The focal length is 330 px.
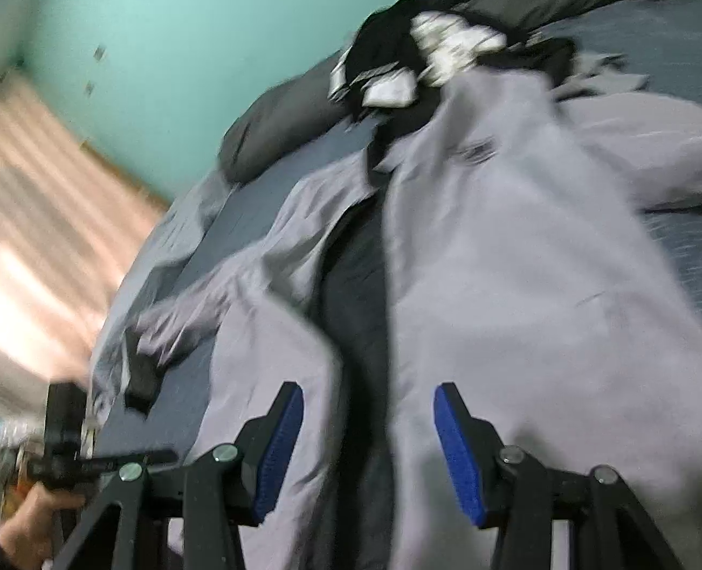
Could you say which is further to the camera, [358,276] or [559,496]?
[358,276]

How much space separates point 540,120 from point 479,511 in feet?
0.95

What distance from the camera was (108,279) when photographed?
1.47 metres

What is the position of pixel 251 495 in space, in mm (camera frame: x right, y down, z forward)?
(-25, 50, 66)

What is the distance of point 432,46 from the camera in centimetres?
51.1

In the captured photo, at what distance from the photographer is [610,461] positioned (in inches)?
3.32

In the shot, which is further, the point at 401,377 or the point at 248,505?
the point at 401,377

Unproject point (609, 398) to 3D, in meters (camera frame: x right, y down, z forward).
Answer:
(0.103, 0.044, 0.097)

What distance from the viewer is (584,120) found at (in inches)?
9.23

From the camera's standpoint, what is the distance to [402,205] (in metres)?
0.28

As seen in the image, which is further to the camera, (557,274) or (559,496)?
(557,274)

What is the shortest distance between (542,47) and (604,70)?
0.14m

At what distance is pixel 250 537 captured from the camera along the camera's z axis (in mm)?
177

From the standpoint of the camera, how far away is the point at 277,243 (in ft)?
1.49

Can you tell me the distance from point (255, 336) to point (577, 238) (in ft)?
1.11

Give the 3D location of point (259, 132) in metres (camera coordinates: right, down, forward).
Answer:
(-0.310, -0.516, 1.006)

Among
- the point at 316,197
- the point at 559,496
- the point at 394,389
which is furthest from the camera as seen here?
the point at 316,197

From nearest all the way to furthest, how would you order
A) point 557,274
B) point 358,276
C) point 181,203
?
point 557,274 < point 358,276 < point 181,203

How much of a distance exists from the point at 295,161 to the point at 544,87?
2.454ft

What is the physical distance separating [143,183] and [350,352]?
209.0 cm

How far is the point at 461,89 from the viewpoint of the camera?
0.32m

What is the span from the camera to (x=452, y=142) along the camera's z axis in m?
0.30

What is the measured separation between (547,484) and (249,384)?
12.59 inches
